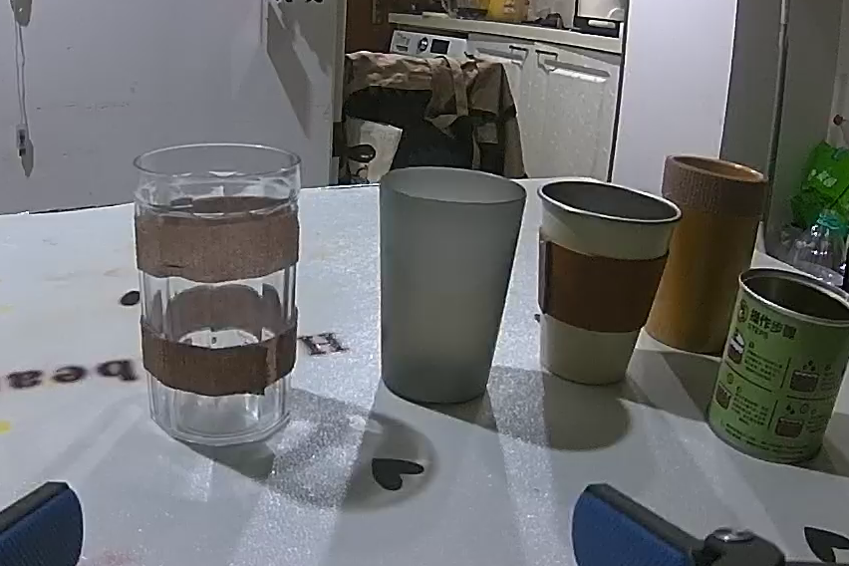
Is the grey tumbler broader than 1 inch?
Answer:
yes
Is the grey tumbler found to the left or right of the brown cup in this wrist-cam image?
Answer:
left
